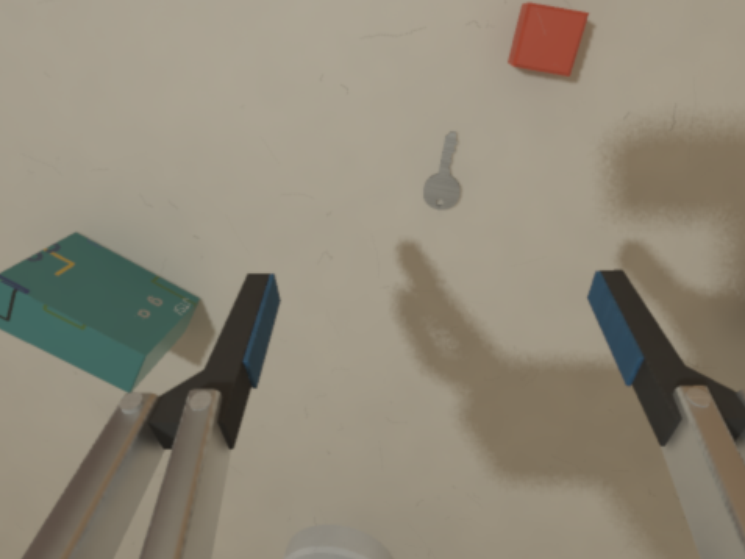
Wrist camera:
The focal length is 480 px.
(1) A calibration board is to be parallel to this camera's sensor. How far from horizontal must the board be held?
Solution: 31 degrees
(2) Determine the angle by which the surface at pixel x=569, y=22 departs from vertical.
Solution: 90 degrees
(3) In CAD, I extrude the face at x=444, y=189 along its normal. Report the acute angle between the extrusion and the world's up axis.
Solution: 0 degrees
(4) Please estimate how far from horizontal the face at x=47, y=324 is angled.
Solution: 0 degrees
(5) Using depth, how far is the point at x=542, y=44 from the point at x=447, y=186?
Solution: 8 centimeters
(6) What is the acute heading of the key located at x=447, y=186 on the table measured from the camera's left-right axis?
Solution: 74 degrees
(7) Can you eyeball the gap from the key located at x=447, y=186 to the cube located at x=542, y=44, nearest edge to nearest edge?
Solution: 4 centimeters
